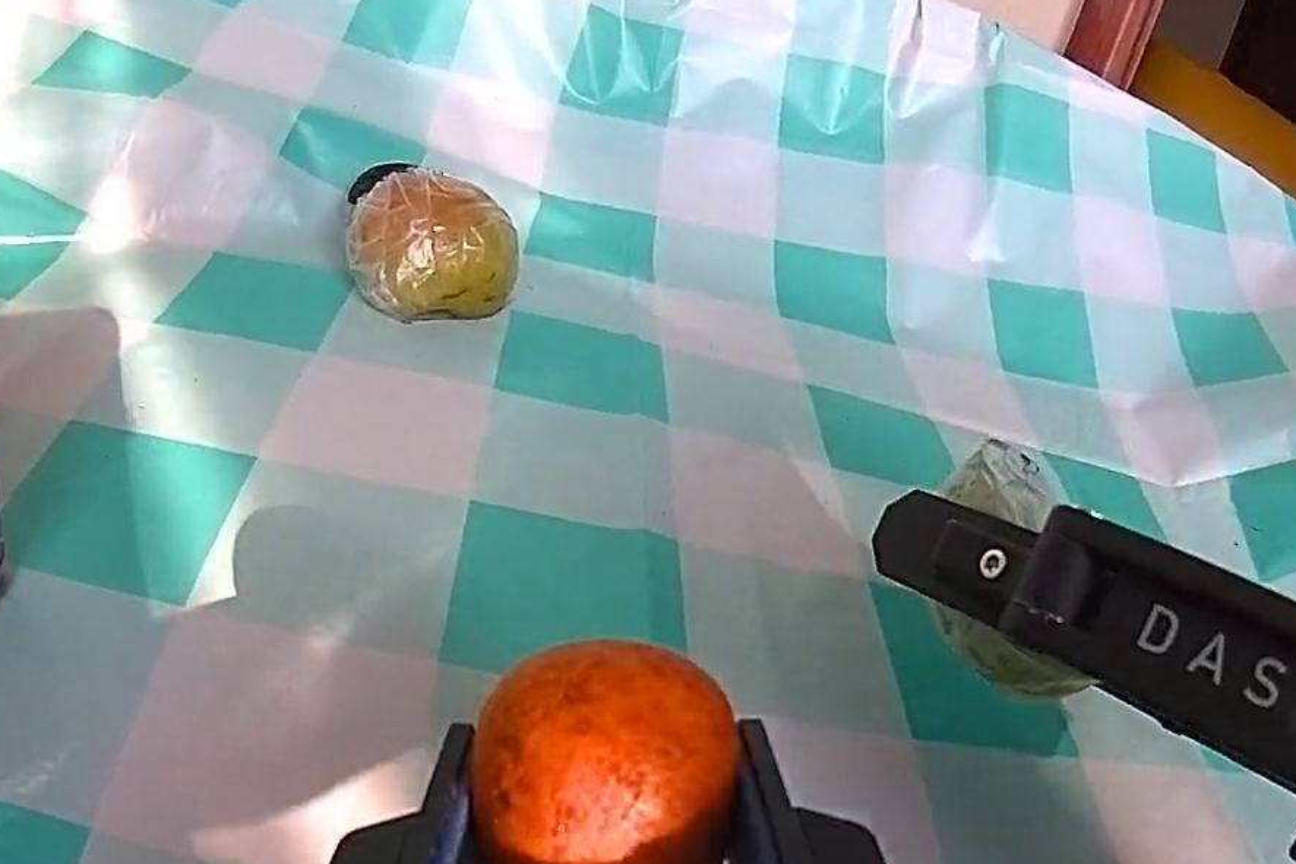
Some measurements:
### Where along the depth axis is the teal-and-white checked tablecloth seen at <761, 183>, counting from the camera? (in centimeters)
42 centimeters

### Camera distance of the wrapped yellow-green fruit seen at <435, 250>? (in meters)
0.28 meters

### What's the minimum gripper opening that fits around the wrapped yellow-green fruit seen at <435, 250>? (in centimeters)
6 centimeters

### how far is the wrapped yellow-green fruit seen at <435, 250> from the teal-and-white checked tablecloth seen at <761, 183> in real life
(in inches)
8 inches

